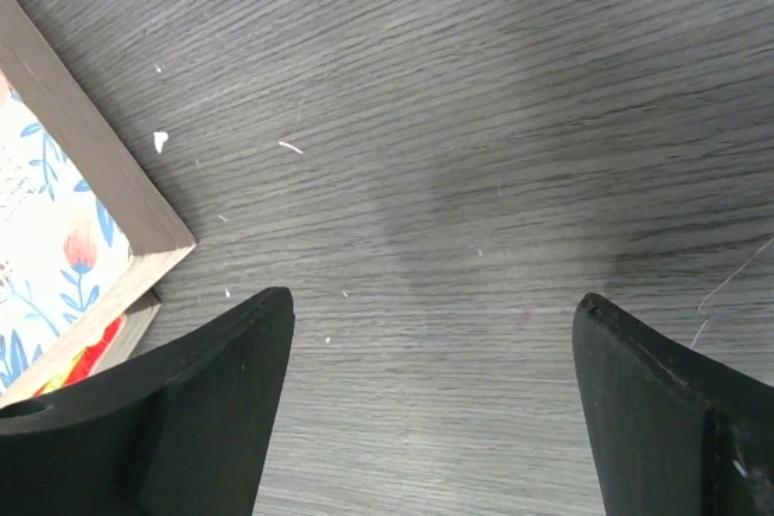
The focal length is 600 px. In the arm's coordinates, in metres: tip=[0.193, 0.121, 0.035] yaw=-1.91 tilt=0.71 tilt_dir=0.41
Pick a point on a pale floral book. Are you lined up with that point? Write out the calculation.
Pale floral book: at (7, 263)
Spot straight below the gripper: (478, 262)
Gap right in the image ~ -0.171 m
Gap up in the image ~ -0.022 m
Image right, in the arm's axes = (cos(yaw), sin(yaw)) = (cos(-1.91), sin(-1.91)) = (-0.333, -0.943)
Image up, in the arm's axes = (-sin(yaw), cos(yaw)) = (0.943, -0.333)
Move = gap right * image right + gap up * image up = -0.171 * (-0.333, -0.943) + (-0.022) * (0.943, -0.333) = (0.036, 0.169) m
Goal = tip + move = (0.193, 0.121) + (0.036, 0.169) = (0.229, 0.290) m
Length of the move = sqrt(0.036**2 + 0.169**2) = 0.173 m
Lined up (within 0.02 m)? 0.173 >= 0.02, so no
